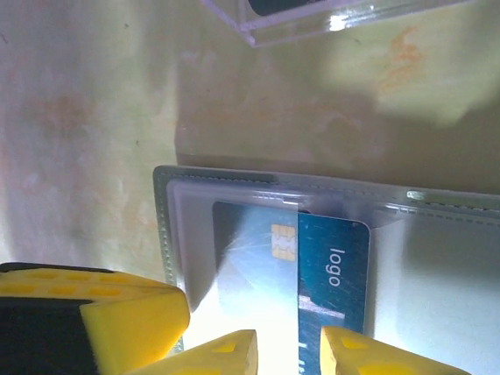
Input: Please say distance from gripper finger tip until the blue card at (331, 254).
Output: The blue card at (331, 254) sits 1.1 inches from the gripper's fingertips.
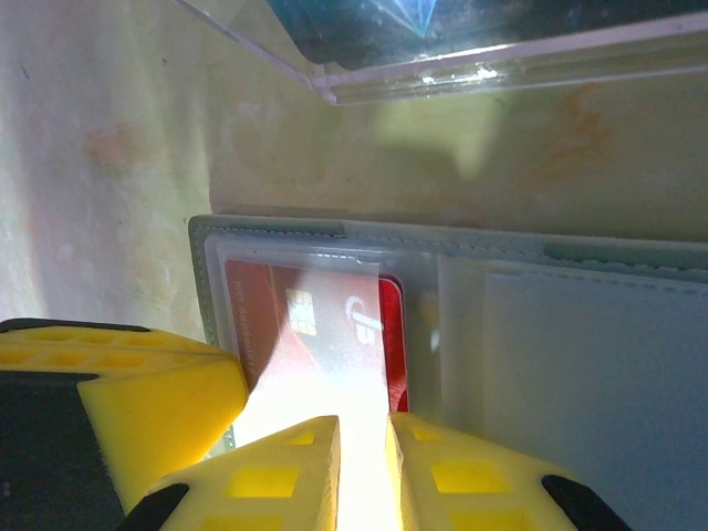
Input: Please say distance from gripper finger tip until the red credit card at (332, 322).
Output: The red credit card at (332, 322) sits 1.0 inches from the gripper's fingertips.
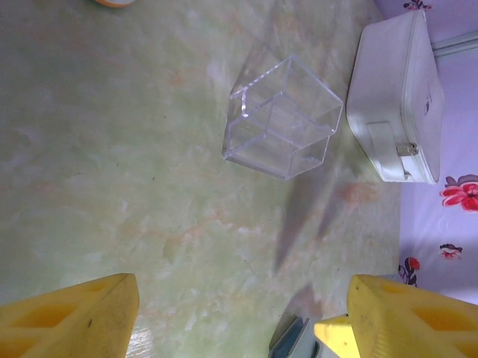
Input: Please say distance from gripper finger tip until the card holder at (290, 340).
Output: The card holder at (290, 340) sits 11.3 inches from the gripper's fingertips.
